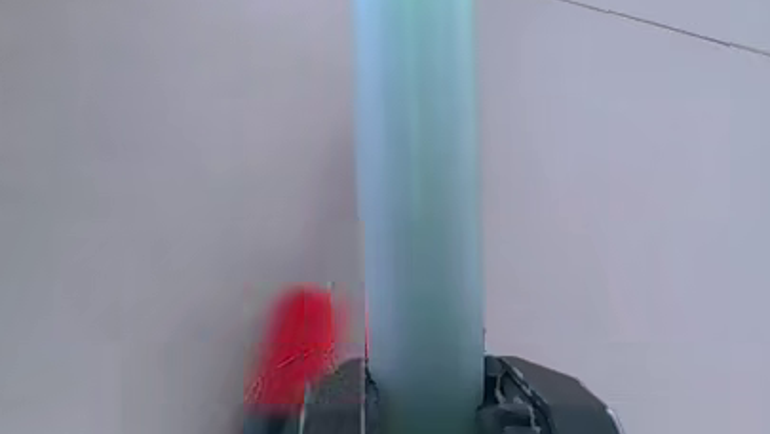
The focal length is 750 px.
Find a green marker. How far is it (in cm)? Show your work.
Position in the image: (417, 143)
Edges: (369, 326), (483, 322)
Size in pixels = sqrt((483 - 369)^2 + (326 - 322)^2) = 114 px
True size ≈ 1.3 cm
Distance = focal length * true size / size in pixels = 750 * 1.3 / 114 = 8.6 cm
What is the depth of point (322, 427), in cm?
7.3
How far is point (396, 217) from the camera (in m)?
0.08
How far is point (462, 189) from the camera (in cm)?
8.3
